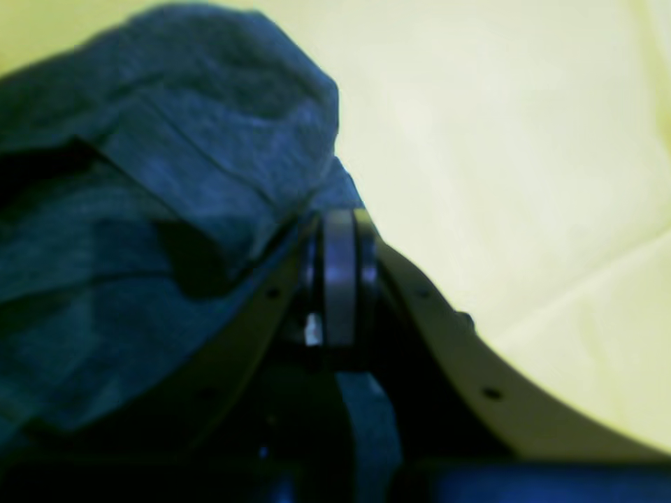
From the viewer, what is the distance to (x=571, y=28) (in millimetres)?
194

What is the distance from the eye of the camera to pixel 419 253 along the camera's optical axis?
17.2 cm

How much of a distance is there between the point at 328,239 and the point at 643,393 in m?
0.235

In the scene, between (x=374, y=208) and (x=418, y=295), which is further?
(x=374, y=208)

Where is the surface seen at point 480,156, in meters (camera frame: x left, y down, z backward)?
(-0.069, -0.045, -0.181)

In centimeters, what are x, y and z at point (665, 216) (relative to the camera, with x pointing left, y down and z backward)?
(-19.5, -2.1, -22.0)

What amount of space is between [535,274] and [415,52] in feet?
0.401

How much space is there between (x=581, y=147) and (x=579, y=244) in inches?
2.00

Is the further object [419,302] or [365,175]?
[365,175]

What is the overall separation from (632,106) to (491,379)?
228 millimetres

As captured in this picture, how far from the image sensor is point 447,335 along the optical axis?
7.0 cm

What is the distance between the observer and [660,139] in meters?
0.216

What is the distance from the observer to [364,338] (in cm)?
9.6

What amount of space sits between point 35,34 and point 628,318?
0.981 feet

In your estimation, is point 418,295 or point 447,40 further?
point 447,40

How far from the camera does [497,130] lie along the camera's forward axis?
0.183 metres

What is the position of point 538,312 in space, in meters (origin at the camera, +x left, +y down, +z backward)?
(-0.104, 0.031, -0.194)

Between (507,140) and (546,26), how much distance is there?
63mm

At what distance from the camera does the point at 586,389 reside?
0.672 ft

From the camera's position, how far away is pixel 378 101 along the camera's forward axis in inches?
6.48

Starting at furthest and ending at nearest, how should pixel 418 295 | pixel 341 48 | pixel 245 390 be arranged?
1. pixel 341 48
2. pixel 418 295
3. pixel 245 390

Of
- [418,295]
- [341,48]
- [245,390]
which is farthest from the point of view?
[341,48]

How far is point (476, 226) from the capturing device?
0.181 m
